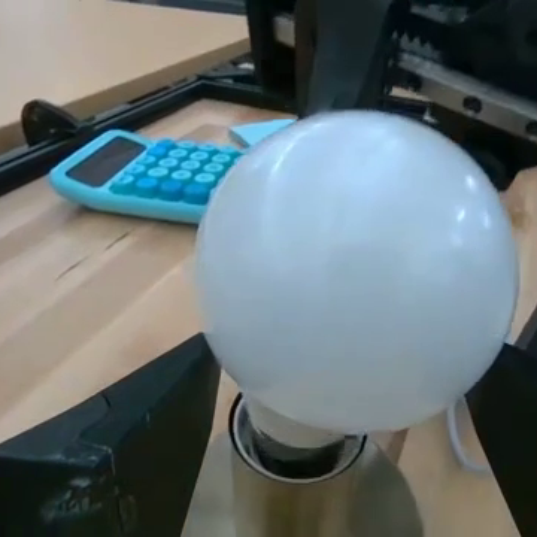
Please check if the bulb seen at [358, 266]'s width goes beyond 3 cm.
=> Yep.
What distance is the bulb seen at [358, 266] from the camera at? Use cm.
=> 7.1 cm.
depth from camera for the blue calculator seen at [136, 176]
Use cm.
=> 37.7 cm.
